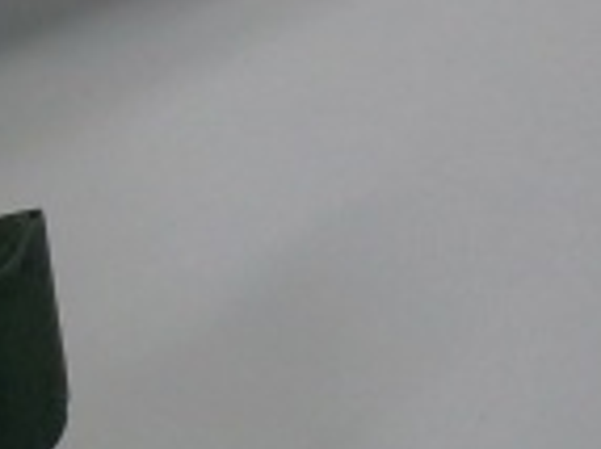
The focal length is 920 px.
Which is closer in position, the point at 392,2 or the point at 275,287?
the point at 275,287

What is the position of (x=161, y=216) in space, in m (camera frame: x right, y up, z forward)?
(-0.031, 0.002, 0.209)

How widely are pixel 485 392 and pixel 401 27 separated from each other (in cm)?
10.8

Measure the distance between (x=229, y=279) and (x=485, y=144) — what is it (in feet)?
0.26

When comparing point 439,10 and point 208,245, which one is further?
point 439,10

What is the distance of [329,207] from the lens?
0.22m

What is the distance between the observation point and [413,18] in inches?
10.17

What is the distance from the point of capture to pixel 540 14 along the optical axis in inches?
10.62

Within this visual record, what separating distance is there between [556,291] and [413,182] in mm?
44

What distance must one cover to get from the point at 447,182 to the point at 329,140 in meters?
0.03

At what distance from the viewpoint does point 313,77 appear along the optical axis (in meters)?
0.24

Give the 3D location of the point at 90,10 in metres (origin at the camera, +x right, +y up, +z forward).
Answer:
(-0.053, 0.054, 0.237)

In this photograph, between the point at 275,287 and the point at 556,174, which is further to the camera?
the point at 556,174

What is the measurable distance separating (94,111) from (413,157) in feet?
0.26

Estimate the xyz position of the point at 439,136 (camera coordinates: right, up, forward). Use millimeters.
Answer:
(36, 22, 238)

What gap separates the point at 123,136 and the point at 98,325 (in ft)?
0.16

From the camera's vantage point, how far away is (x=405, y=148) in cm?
23.3

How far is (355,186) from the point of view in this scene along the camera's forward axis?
22.4 cm

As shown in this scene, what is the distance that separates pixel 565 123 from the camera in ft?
0.82

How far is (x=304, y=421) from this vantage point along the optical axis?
18.8 cm

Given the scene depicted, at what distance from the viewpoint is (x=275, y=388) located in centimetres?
19.1
